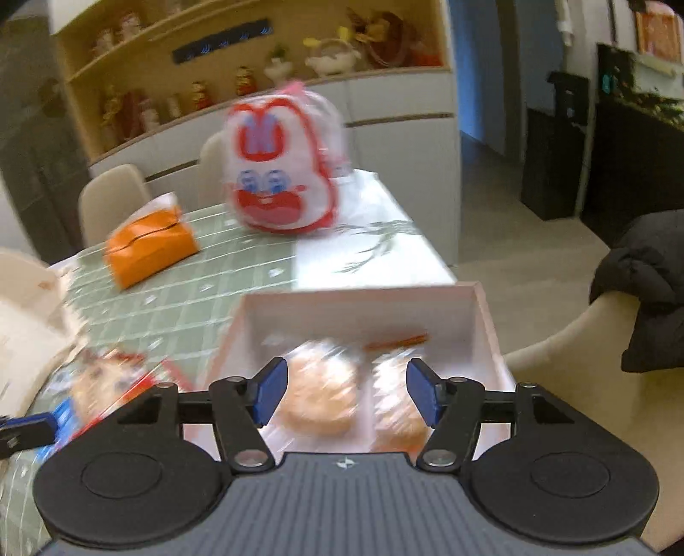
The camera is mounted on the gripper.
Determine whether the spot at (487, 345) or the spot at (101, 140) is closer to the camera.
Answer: spot at (487, 345)
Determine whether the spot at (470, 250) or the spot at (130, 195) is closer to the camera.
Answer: spot at (130, 195)
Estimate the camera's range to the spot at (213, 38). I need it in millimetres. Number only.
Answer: 1016
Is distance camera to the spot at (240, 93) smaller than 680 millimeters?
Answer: no
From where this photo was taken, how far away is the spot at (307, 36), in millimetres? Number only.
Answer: 1054
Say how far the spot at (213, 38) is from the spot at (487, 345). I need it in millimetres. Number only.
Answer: 1594
